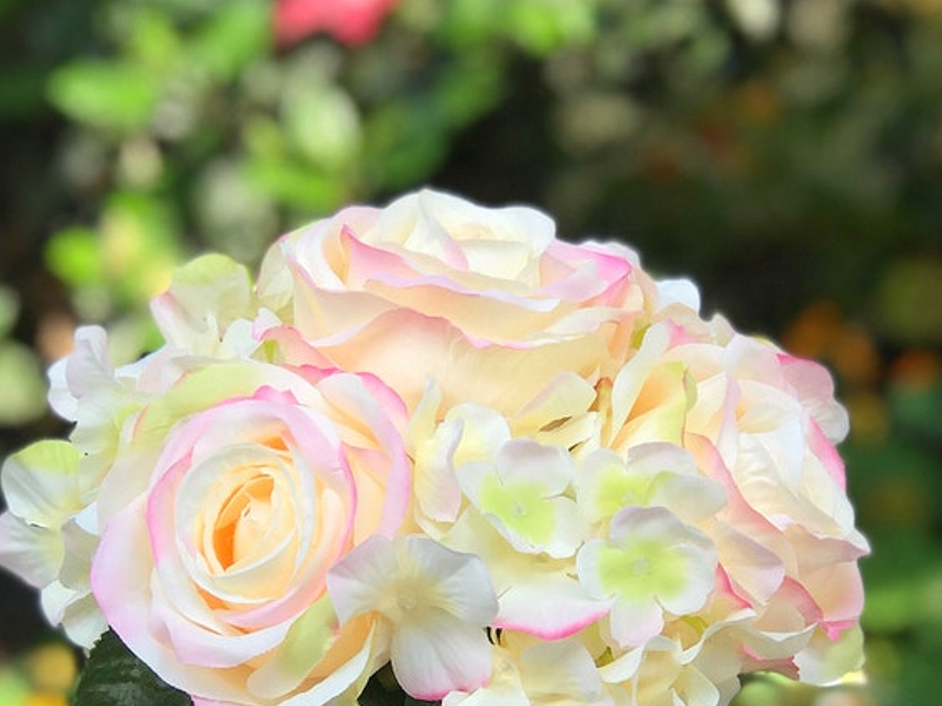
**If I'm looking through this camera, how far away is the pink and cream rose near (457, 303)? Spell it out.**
Sixty-nine centimetres

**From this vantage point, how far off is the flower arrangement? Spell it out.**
Sixty-eight centimetres

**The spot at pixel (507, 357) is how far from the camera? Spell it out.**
Sixty-nine centimetres

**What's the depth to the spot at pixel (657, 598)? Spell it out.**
Sixty-eight centimetres

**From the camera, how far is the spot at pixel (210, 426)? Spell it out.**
Sixty-nine centimetres

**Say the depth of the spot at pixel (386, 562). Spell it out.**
Sixty-seven centimetres

